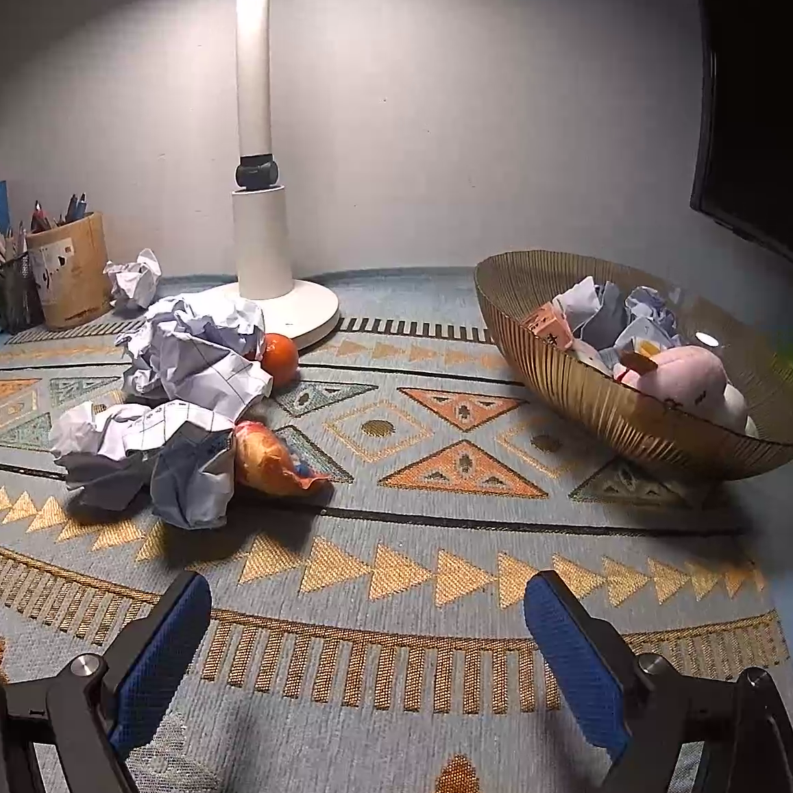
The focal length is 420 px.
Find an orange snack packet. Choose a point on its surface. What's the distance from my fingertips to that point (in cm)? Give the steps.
Where the fingertips would meet: pixel (368, 576), depth ≈ 12.9 cm
Orange snack packet: pixel (271, 461), depth ≈ 16.1 cm
Forward = object depth - fingertip depth = 16.1 - 12.9 = 3.2 cm
Right of the fingertips ≈ -3.7 cm
Down from the fingertips ≈ -3.6 cm
Distance = √(forward² + right² + down²) = √(3.2² + (-3.7)² + (-3.6)²) = 6.1 cm
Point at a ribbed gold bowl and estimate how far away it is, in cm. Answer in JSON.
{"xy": [600, 413], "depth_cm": 17.5}
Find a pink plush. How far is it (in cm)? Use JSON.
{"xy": [686, 379], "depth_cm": 13.4}
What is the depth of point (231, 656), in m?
0.14
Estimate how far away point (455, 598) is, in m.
0.16
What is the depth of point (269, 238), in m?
0.32
